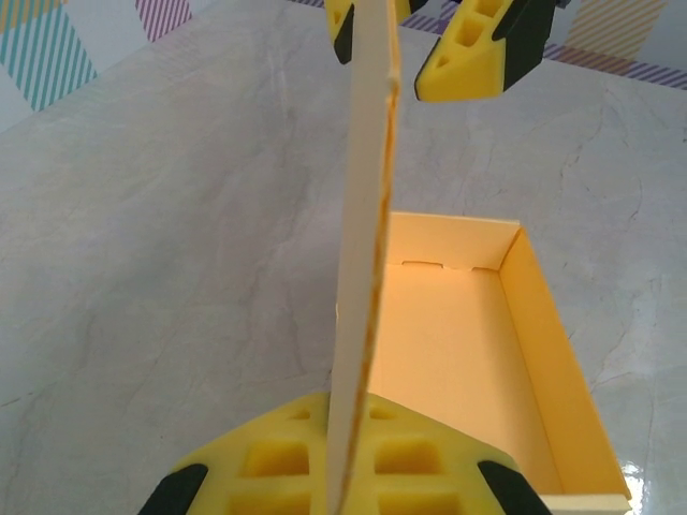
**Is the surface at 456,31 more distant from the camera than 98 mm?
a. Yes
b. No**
a. Yes

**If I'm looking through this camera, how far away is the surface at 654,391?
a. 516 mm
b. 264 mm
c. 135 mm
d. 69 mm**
b. 264 mm

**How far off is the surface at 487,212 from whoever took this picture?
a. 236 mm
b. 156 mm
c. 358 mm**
c. 358 mm

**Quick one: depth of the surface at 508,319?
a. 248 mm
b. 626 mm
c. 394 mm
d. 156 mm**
a. 248 mm

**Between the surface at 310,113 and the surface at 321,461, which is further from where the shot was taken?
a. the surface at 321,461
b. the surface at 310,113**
b. the surface at 310,113

